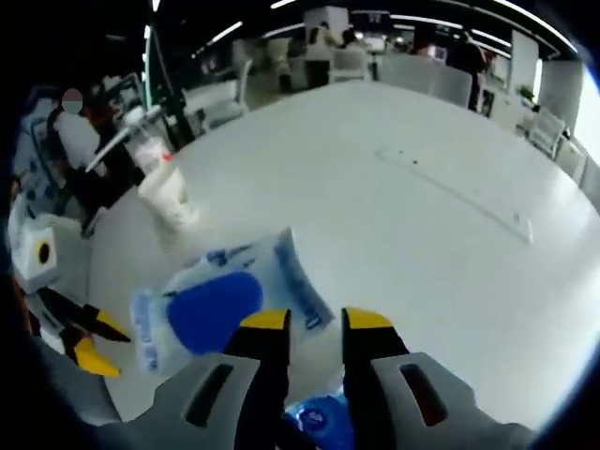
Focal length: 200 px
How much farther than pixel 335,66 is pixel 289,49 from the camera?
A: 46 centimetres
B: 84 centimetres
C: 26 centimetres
B
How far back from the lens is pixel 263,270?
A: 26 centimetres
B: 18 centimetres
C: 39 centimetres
B
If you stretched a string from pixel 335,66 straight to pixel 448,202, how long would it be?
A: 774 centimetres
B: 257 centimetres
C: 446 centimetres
B
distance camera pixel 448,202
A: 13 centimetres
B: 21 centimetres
B
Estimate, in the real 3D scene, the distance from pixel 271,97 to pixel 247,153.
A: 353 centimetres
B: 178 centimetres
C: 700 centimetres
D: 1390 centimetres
A
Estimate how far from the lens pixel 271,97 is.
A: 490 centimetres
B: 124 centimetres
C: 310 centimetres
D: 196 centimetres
C
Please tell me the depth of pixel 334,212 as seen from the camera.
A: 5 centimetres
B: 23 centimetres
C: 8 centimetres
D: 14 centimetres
B
